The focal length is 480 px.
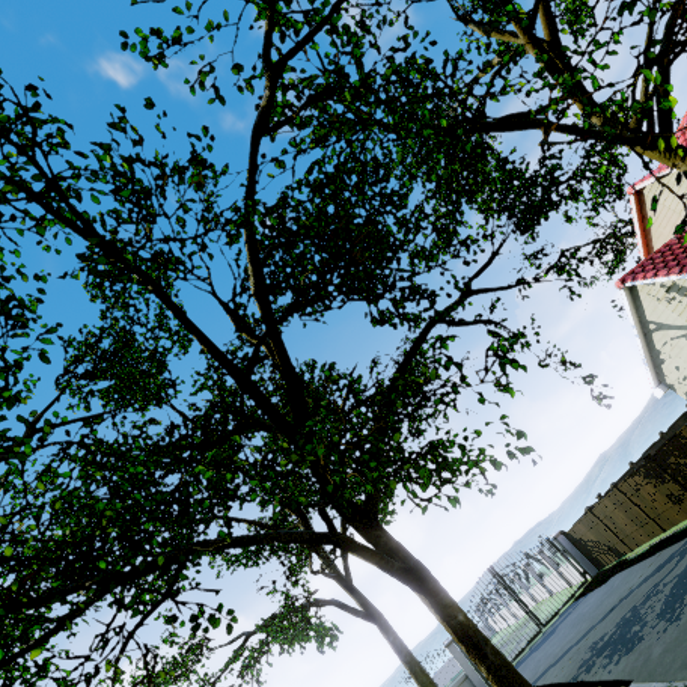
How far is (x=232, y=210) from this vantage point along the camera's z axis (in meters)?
8.81

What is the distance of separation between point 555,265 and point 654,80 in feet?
11.2

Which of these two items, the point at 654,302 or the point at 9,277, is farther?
the point at 654,302

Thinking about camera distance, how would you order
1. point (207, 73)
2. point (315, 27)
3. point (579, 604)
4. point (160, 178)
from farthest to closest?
1. point (579, 604)
2. point (207, 73)
3. point (315, 27)
4. point (160, 178)

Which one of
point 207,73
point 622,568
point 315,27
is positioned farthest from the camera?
point 622,568

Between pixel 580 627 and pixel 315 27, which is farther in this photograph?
pixel 580 627

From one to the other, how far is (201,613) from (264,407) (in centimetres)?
306

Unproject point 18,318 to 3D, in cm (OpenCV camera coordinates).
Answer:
(-250, -18, 405)

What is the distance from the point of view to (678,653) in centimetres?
749

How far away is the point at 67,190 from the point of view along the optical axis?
253 inches

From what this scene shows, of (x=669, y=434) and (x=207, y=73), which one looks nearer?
(x=207, y=73)

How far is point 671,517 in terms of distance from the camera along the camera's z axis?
15542mm

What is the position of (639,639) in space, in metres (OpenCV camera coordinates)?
(6.41, 6.41, 9.58)

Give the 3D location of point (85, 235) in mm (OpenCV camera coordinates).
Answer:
(-2820, -1174, 5715)

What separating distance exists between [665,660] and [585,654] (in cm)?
530

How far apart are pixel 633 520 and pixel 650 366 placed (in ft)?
19.7

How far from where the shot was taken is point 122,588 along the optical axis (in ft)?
24.4

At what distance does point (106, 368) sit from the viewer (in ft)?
37.2

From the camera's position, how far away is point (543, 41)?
523 inches

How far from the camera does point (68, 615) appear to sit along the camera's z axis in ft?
15.6

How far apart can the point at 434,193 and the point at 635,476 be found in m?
12.1

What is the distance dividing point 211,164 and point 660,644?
1185cm

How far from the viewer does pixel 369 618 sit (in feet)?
57.6
